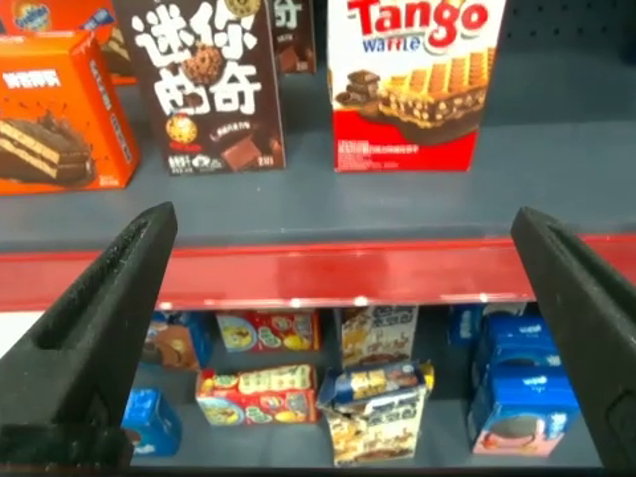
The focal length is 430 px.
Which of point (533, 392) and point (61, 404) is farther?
point (533, 392)

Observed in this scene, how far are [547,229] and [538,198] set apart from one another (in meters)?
0.18

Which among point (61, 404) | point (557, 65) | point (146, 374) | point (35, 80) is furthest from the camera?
point (146, 374)

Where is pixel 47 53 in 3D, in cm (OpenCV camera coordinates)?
(-15.3, -10.4, 23.9)

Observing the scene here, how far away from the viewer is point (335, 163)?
0.986ft

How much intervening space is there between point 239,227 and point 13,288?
145mm

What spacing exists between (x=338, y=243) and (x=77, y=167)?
185mm

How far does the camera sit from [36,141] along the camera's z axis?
0.27 meters

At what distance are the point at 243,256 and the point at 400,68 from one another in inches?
5.76

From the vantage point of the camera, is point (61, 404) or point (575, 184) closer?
point (61, 404)

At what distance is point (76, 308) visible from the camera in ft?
0.28

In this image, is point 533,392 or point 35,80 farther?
point 533,392

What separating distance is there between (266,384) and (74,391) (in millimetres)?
477

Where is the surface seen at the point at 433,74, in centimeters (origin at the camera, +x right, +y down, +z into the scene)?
(6.9, -9.8, 26.0)

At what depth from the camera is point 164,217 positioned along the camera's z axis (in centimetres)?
11.6

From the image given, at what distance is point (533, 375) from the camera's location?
1.549 feet

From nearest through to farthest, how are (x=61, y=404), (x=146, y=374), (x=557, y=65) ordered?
(x=61, y=404) < (x=557, y=65) < (x=146, y=374)

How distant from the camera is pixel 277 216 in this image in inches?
10.70

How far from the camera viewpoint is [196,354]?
0.60m

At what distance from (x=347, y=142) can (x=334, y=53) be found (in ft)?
0.19

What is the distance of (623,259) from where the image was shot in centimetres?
25.5

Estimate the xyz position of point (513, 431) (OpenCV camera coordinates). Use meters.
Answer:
(0.221, 0.219, 0.486)

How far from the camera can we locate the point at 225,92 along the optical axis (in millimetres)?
273
